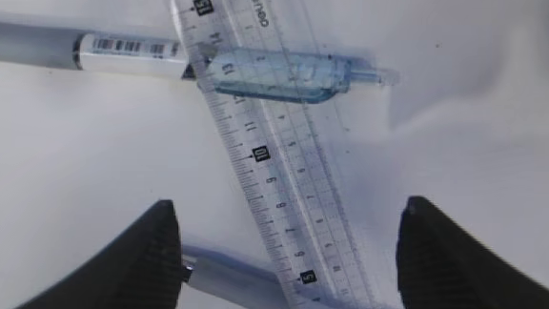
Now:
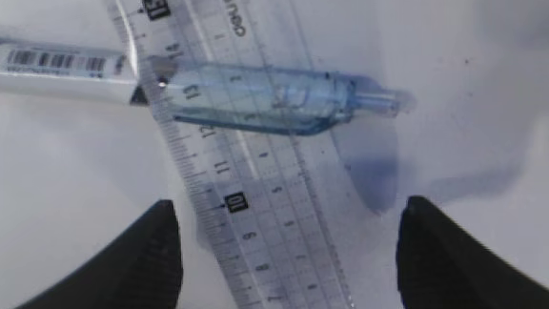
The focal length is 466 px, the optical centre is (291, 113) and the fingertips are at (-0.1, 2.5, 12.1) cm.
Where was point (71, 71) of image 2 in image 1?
[140, 53]
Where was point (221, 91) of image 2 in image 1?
[250, 68]
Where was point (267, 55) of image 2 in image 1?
[284, 41]
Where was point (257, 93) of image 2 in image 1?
[277, 70]
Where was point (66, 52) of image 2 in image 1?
[135, 40]
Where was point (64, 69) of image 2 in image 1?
[134, 52]
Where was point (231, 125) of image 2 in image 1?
[257, 94]
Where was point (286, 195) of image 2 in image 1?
[299, 148]
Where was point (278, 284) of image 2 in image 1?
[293, 218]
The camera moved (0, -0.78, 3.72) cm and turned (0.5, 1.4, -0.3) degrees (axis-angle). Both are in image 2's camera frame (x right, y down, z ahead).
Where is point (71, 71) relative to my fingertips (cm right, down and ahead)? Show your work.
Same point in image 1: (140, 53)
Lens distortion: small
Without the rotation = (140, 53) rotated by (-0.5, -1.4, 0.3) degrees = (128, 56)
Disparity in x = 128 - 71 = 57 px
Pixels from centre = 128 - 291 = -163 px
Depth = (focal length * move right - pixels from centre * move ahead) / disparity = (466 * 0 - (-163) * 3.72) / 57 = (0 - (-606.36)) / 57 = 606.36 / 57 = 10.6 cm
Right of the camera = (x - centre x) * depth / focal length = (71 - 291) * 10.6 / 466 = -5.0 cm
Down from the camera = (y - centre y) * depth / focal length = (71 - 113) * 10.6 / 466 = -1.0 cm
From the fingertips = (right, down, depth) - fingertips = (-5.0, -1.0, 10.6) - (-0.1, 2.5, 12.1) = (-4.9, -3.5, -1.5) cm
Would the fingertips close on that exact spot? no
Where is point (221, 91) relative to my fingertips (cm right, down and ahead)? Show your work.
Same point in image 1: (250, 68)
Lens distortion: small
Without the rotation = (250, 68) rotated by (-0.5, -1.4, 0.3) degrees = (239, 72)
Disparity in y = 72 - 91 = -19 px
Pixels from centre = 72 - 113 = -41 px
Depth = (focal length * move down - pixels from centre * move ahead) / disparity = (466 * (-0.78) - (-41) * 3.72) / (-19) = (-363.48 - (-152.52)) / (-19) = -210.96 / (-19) = 11.1 cm
Right of the camera = (x - centre x) * depth / focal length = (221 - 291) * 11.1 / 466 = -1.7 cm
Down from the camera = (y - centre y) * depth / focal length = (91 - 113) * 11.1 / 466 = -0.5 cm
From the fingertips = (right, down, depth) - fingertips = (-1.7, -0.5, 11.1) - (-0.1, 2.5, 12.1) = (-1.6, -3.0, -1.0) cm
Would the fingertips close on that exact spot? no
